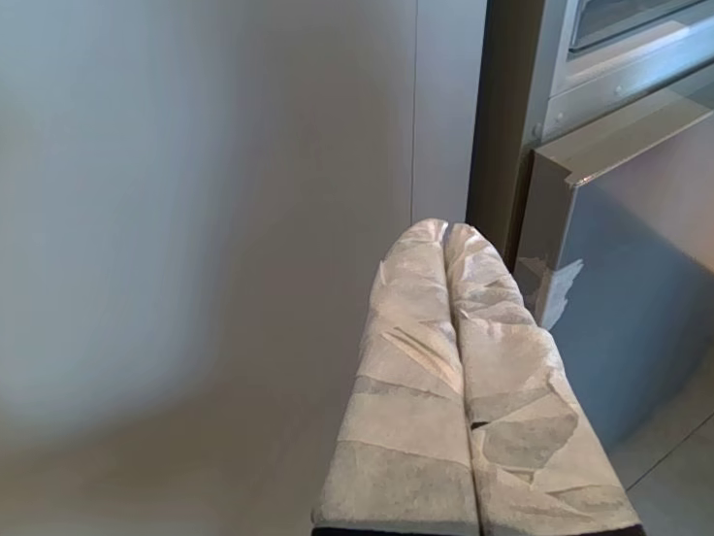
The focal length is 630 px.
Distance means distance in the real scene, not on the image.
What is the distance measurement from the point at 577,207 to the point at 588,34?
0.166m

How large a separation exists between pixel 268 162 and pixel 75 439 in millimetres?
244

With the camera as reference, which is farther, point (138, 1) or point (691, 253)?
point (691, 253)

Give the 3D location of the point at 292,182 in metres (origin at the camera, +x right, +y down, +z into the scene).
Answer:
(-0.044, -0.058, 0.434)

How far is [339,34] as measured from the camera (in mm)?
387

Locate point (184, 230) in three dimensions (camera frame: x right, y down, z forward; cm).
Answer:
(-10.9, -2.4, 40.6)

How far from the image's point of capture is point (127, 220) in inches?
14.86

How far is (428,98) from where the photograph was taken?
46.8 centimetres

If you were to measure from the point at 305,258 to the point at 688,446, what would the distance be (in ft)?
3.371

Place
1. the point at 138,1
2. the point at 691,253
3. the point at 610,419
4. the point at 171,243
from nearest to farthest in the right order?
the point at 138,1, the point at 171,243, the point at 691,253, the point at 610,419

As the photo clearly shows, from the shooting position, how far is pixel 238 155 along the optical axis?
395mm

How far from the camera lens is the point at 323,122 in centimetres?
42.0

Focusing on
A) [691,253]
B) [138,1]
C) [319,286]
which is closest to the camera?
[138,1]

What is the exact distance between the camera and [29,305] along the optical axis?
374 mm

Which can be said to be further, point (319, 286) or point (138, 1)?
point (319, 286)

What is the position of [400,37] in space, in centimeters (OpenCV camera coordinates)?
(2.8, -15.1, 41.8)

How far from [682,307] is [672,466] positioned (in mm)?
428

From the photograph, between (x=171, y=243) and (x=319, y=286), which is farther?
(x=319, y=286)

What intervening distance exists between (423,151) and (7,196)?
290 mm

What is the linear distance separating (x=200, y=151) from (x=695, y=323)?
2.973 ft

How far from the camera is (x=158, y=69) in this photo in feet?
1.101

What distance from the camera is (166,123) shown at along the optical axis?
35.6 cm

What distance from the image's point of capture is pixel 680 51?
615 millimetres
